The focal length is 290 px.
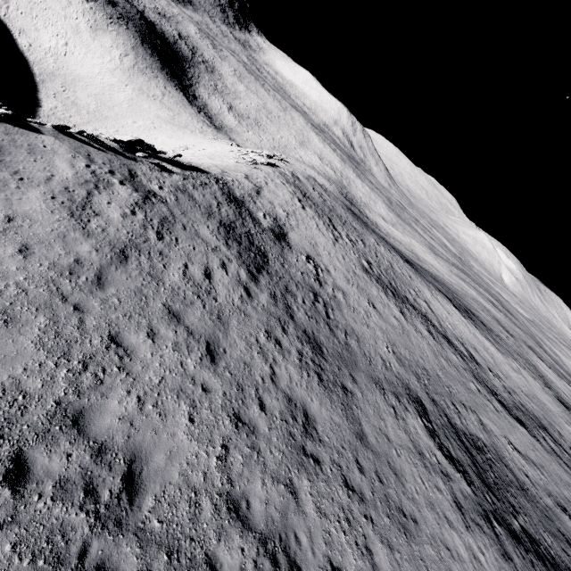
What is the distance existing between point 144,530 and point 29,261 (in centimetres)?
731

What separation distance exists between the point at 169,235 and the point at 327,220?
2139 centimetres

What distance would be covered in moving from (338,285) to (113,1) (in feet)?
308

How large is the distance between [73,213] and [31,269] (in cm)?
321

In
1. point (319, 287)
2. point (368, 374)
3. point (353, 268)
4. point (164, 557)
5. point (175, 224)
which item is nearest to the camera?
point (164, 557)

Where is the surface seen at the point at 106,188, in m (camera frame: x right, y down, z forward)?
(-7.67, -4.15, 12.24)

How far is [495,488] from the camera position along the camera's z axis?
13.7 meters

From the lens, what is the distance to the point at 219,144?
51594 millimetres

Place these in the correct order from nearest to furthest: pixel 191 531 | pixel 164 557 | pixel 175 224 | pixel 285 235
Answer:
pixel 164 557, pixel 191 531, pixel 175 224, pixel 285 235

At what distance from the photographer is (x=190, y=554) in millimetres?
5617

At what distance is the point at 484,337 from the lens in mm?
38938

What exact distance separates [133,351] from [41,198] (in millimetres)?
6554

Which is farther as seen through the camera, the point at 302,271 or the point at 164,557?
the point at 302,271

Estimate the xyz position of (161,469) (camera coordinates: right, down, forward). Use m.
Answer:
(-2.76, 4.09, 6.33)

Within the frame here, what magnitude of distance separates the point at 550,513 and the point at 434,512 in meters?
10.7

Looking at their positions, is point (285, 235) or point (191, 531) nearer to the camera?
point (191, 531)

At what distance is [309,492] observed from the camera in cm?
805

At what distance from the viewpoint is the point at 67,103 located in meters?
52.2

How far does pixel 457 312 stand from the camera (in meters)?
39.6

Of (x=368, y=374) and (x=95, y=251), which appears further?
(x=368, y=374)

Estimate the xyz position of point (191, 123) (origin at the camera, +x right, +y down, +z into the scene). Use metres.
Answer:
(-20.90, -35.96, 63.41)

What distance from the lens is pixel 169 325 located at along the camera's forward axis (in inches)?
364

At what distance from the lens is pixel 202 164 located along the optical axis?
25781 mm
